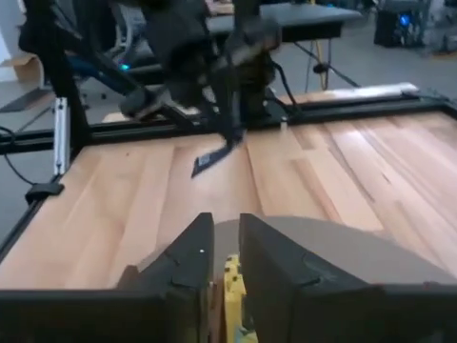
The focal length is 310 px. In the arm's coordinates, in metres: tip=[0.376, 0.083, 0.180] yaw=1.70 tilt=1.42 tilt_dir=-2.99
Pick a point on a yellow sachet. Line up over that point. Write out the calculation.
Yellow sachet: at (232, 285)
Going straight down, the gripper lands: below the image
Error right in the image ≈ 0.002 m
Error up in the image ≈ 0.084 m
Image right, in the arm's axes = (cos(yaw), sin(yaw)) = (cos(1.70), sin(1.70)) = (-0.129, 0.992)
Image up, in the arm's axes = (-sin(yaw), cos(yaw)) = (-0.992, -0.129)
Move = error right × image right + error up × image up = 0.002 × (-0.129, 0.992) + 0.084 × (-0.992, -0.129) = (-0.084, -0.009) m
New position = tip + move = (0.376, 0.083) + (-0.084, -0.009) = (0.292, 0.074) m
Distance to move = √((-0.084)² + (-0.009)²) = 0.084 m
Lined up before moving (within 0.02 m)? 0.084 ≥ 0.02, so no
